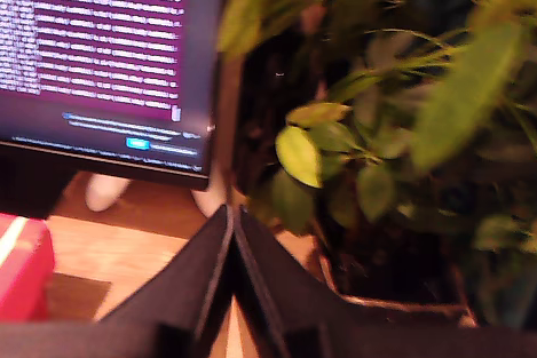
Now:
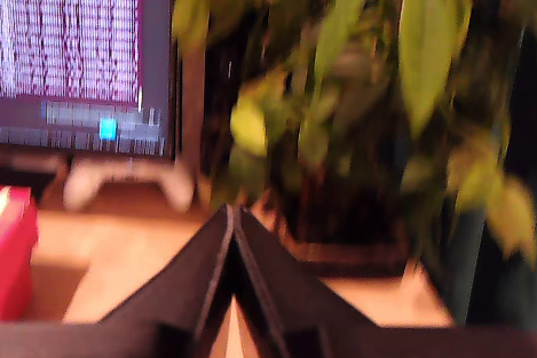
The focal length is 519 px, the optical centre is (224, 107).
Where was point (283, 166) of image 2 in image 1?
[334, 197]
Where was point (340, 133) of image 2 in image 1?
[411, 172]
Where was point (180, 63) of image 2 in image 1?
[225, 72]
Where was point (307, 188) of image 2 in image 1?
[357, 213]
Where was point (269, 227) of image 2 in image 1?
[308, 244]
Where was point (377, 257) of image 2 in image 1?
[433, 305]
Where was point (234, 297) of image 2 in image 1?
on the gripper
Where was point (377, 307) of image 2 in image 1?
out of view
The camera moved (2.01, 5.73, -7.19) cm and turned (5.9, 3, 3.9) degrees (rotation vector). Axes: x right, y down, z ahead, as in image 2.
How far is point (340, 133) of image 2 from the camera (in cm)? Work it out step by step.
Same point in image 1: (411, 172)
Lens distortion: small
Without the rotation = (411, 172) rotated by (-5.9, -3, -3.9) degrees = (389, 213)
Parallax in y = 213 - 133 = 80 px
Pixels from centre = 213 - 107 = 106 px
Depth = (focal length * move down - pixels from centre * move ahead) / parallax = (519 * 5.73 - 106 * (-7.19)) / 80 = (2973.87 - (-762.14)) / 80 = 3736.01 / 80 = 46.7 cm
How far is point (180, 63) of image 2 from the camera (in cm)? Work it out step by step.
Same point in image 1: (225, 72)
Lens distortion: small
Without the rotation = (225, 72) rotated by (-5.9, -3, -3.9) degrees = (197, 126)
Parallax in y = 126 - 63 = 63 px
Pixels from centre = 126 - 107 = 19 px
Depth = (focal length * move down - pixels from centre * move ahead) / parallax = (519 * 5.73 - 19 * (-7.19)) / 63 = (2973.87 - (-136.61)) / 63 = 3110.48 / 63 = 49.4 cm
